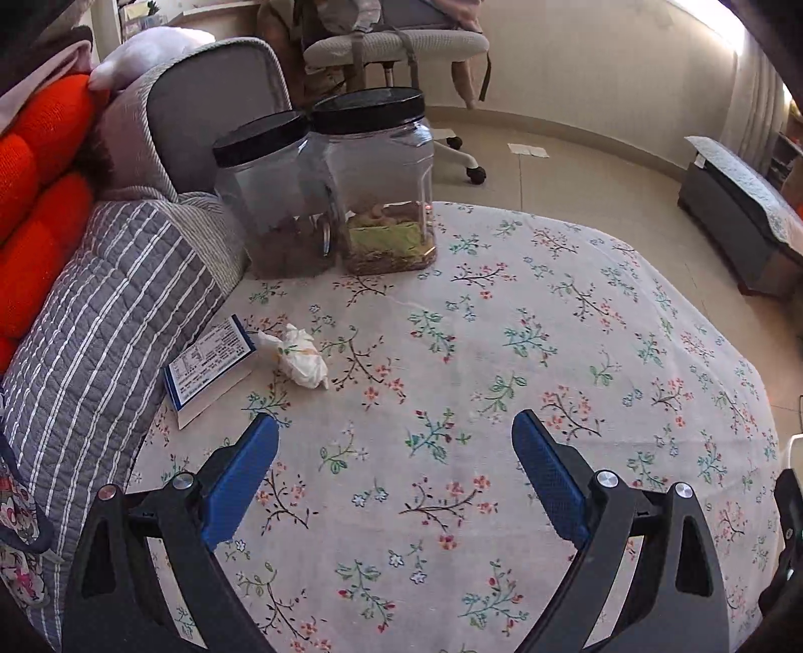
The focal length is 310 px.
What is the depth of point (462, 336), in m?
0.244
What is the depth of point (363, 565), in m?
0.152
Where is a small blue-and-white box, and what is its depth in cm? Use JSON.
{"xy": [211, 365], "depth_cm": 22.7}
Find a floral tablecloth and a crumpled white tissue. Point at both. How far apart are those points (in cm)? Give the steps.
Floral tablecloth: at (502, 351), depth ≈ 23.2 cm
Crumpled white tissue: at (300, 355), depth ≈ 22.2 cm
Offset across the image ≈ 15.3 cm
Depth offset = 23.2 - 22.2 = 1.0 cm
Total distance = √(offset across the image² + depth offset²) = √(15.3² + 1.0²) = 15.3 cm
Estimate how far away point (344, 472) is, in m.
0.191
